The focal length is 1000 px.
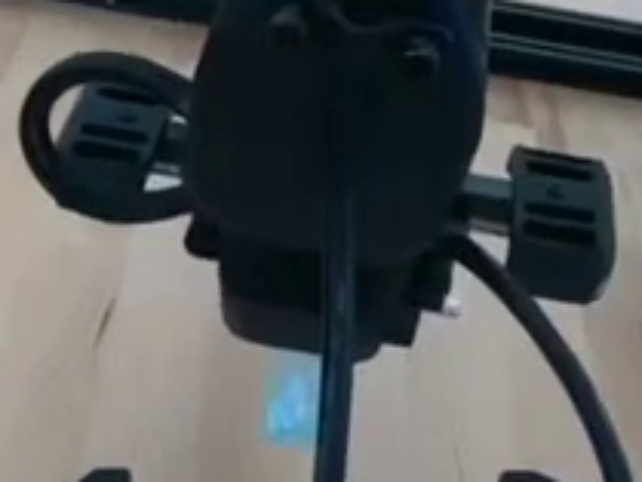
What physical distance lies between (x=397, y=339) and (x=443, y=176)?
6.9 centimetres

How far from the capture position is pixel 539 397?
0.482 meters

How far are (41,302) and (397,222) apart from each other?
0.941 ft

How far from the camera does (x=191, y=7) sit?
688 millimetres

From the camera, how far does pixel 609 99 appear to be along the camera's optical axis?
719mm

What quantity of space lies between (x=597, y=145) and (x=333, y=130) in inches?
19.47

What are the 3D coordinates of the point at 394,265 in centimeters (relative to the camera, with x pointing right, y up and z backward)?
(1.7, -0.6, -24.7)

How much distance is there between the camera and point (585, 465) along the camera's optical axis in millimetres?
454

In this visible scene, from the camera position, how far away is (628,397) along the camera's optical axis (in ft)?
1.623

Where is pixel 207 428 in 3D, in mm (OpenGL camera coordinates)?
(-50, -82, -425)

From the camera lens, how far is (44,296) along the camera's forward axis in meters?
0.468

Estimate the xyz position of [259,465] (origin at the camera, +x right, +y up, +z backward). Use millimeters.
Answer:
(-27, -95, -416)

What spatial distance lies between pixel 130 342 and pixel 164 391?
0.033 metres

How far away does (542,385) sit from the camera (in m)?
0.488

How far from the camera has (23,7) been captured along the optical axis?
667mm

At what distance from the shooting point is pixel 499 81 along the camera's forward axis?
2.346ft

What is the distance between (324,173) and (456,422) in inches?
10.63
